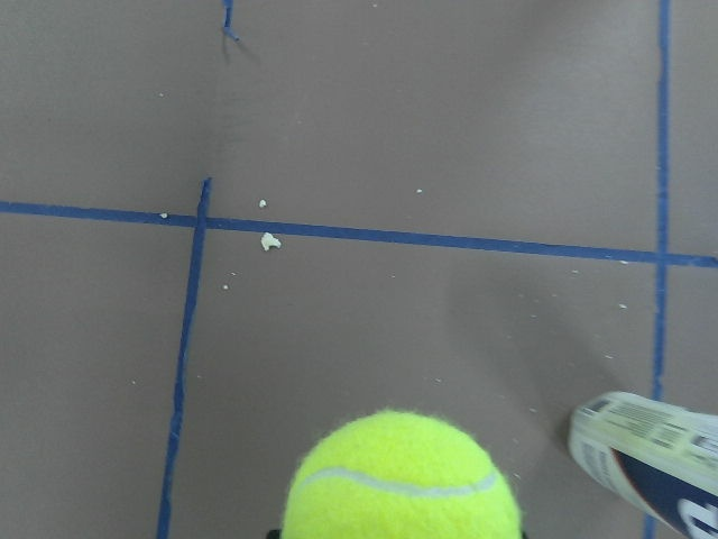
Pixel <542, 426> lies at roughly 17.1 in from the camera.
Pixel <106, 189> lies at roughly 17.8 in from the camera.
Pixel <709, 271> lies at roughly 17.6 in from the camera.
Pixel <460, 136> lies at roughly 18.0 in from the camera.
